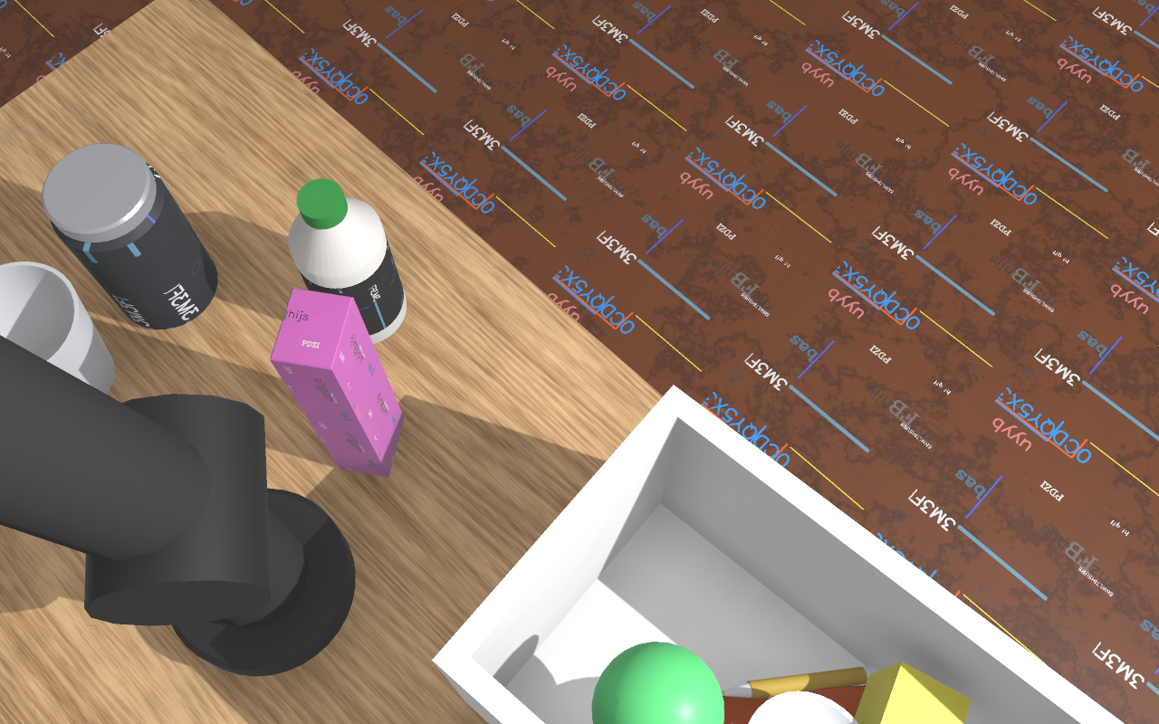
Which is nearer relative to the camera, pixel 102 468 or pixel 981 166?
pixel 102 468

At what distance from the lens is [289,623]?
2.337ft

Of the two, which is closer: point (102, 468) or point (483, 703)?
point (102, 468)

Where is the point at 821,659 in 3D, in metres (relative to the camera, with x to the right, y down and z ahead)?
(0.159, 0.196, 0.732)

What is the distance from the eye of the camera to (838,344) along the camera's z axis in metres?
1.645

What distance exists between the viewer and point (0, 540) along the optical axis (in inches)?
30.41

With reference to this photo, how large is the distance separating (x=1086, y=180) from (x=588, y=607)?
1.363 m

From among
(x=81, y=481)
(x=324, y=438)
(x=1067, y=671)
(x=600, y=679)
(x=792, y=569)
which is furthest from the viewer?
(x=1067, y=671)

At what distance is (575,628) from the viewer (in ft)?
2.432

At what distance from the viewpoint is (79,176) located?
72.5 centimetres

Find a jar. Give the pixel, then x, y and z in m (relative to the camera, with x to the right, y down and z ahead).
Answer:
(129, 234), at (-0.293, -0.083, 0.726)

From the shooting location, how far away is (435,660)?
57.0cm

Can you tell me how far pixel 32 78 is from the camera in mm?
1858

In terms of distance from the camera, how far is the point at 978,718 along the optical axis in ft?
2.146

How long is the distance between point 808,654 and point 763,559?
0.078 m

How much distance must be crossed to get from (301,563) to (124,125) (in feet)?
1.411

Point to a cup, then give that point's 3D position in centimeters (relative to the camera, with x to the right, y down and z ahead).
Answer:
[49, 322], at (-38.5, -2.9, 80.8)

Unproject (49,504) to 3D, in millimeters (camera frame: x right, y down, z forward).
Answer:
(-223, 60, 467)

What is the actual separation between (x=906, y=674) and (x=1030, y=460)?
41.77 inches
